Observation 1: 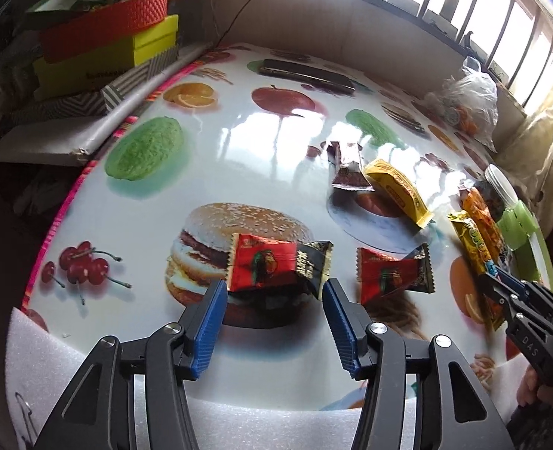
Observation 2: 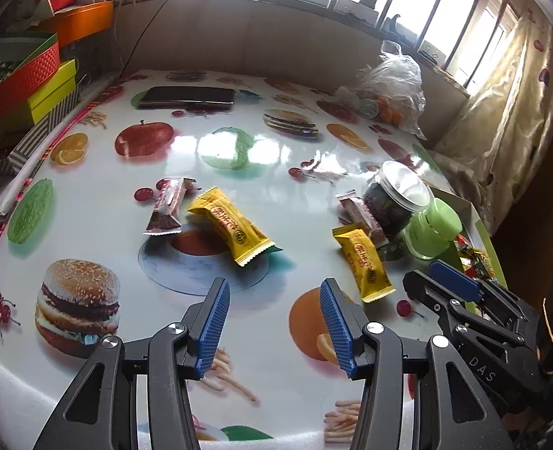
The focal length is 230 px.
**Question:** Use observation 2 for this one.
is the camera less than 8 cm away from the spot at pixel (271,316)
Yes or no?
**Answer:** No.

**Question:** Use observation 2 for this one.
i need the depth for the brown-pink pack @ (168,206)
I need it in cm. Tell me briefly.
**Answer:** I'd estimate 17.8 cm.

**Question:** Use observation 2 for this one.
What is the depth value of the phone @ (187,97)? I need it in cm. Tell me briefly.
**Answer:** Approximately 32.0 cm.

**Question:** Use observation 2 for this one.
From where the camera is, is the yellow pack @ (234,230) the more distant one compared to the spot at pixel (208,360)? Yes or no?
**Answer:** Yes.

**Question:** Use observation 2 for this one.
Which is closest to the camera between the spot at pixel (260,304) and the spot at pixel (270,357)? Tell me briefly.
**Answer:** It's the spot at pixel (270,357).

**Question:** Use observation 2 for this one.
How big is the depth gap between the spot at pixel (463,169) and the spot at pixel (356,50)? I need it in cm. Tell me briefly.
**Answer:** The spot at pixel (463,169) sits 10.5 cm further back.

